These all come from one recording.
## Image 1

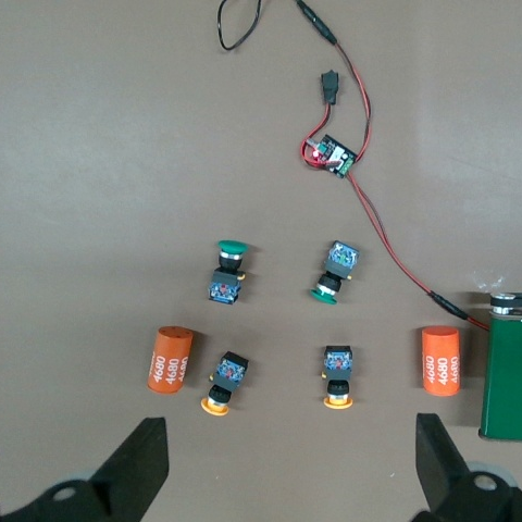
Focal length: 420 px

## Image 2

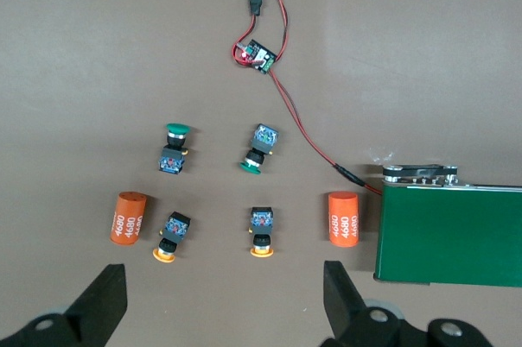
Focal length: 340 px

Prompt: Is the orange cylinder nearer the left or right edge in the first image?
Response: left

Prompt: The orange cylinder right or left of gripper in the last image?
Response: left

